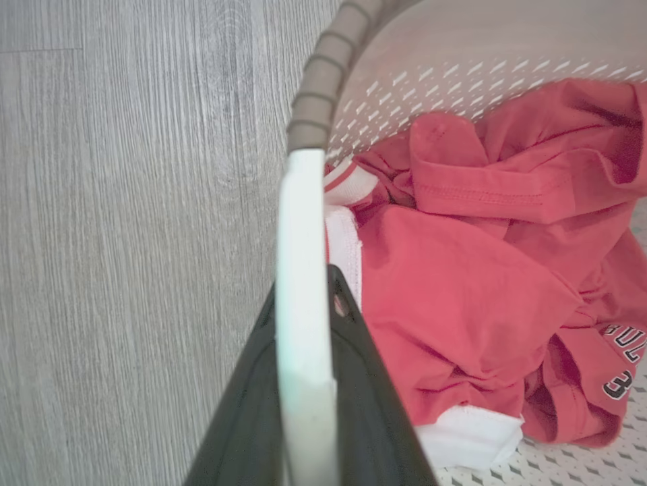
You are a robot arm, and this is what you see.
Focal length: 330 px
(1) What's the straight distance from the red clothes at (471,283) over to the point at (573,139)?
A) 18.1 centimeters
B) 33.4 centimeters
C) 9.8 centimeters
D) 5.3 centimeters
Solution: C)
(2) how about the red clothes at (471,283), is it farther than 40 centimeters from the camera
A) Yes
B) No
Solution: B)
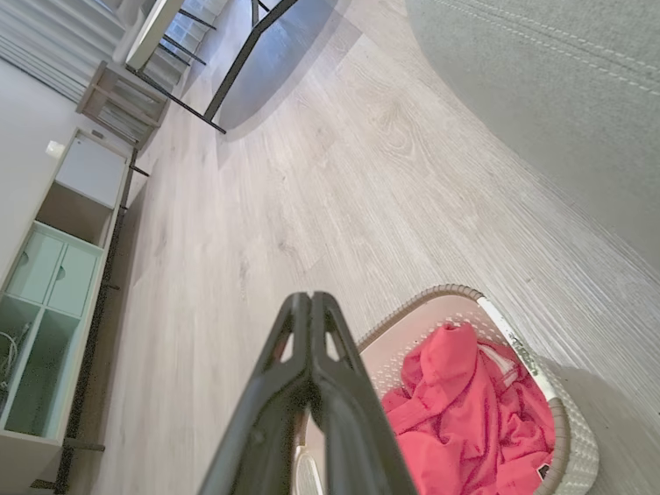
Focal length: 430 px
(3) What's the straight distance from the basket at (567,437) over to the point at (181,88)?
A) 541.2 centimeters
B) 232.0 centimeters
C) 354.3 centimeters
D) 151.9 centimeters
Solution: C)
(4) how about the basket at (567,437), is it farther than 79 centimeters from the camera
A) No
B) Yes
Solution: A)
